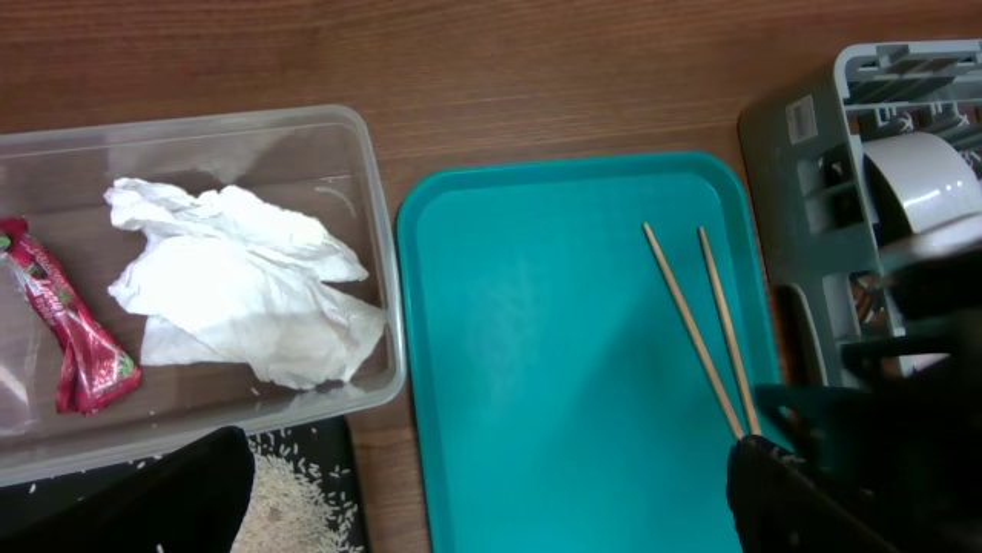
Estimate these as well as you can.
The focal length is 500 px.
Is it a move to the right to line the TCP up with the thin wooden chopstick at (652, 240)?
Yes.
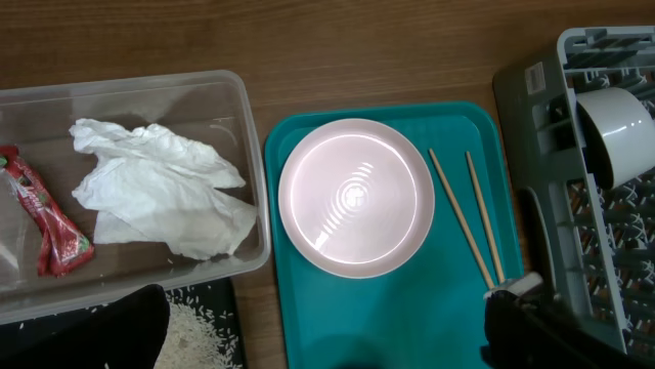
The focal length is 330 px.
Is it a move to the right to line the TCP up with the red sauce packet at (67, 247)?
No.
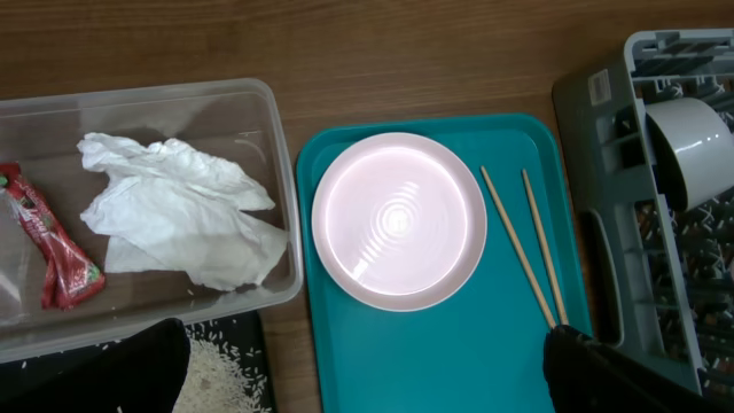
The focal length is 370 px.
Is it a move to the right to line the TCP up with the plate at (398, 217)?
Yes.
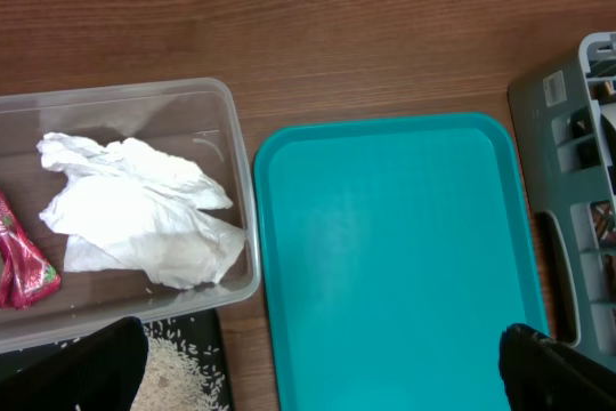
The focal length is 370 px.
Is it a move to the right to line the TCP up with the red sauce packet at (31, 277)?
No.
